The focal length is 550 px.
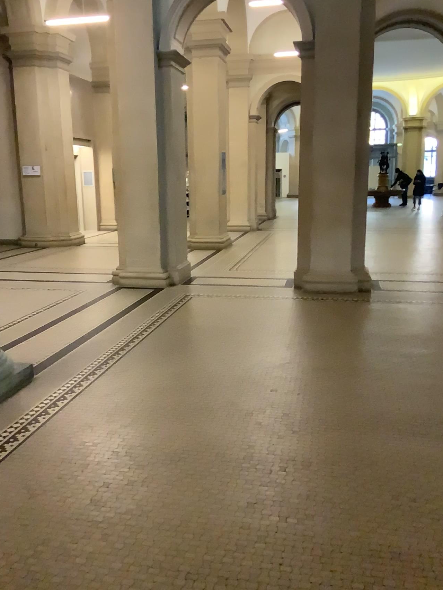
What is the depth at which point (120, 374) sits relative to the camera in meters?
4.29

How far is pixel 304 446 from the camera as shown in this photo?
125 inches

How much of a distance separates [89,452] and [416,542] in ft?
5.74

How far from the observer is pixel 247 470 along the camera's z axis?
293 centimetres

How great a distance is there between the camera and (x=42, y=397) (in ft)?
12.7

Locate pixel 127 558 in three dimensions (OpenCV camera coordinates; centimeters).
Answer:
(-38, 107, 227)

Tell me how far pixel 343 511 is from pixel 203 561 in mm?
714

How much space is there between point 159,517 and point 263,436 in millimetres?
951

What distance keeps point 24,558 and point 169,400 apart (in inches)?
65.3

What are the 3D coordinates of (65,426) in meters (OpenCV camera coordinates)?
(-0.97, 0.82, 3.45)

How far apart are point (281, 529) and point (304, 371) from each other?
6.50ft

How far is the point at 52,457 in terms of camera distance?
121 inches

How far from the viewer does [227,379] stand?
419cm

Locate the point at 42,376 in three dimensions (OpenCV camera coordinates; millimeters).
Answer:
(-1380, 631, 4241)

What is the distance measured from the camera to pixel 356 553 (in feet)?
7.56

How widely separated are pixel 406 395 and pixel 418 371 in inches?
19.2

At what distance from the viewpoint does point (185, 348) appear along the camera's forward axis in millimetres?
4867

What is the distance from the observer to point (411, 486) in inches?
109
